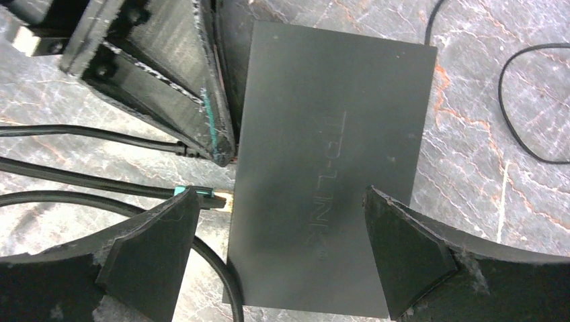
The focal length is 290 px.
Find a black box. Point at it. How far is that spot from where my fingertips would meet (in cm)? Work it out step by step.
Where the fingertips would meet: pixel (280, 194), depth ~ 15.0 cm
Black box: pixel (337, 90), depth ~ 15.6 cm
Forward = object depth - fingertip depth = 15.6 - 15.0 = 0.6 cm
Right of the fingertips ~ 3.1 cm
Down from the fingertips ~ -5.5 cm
Distance = sqrt(forward**2 + right**2 + down**2) = sqrt(0.6**2 + 3.1**2 + (-5.5)**2) = 6.3 cm
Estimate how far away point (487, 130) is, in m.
0.195
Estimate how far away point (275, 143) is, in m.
0.158
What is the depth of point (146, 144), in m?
0.183
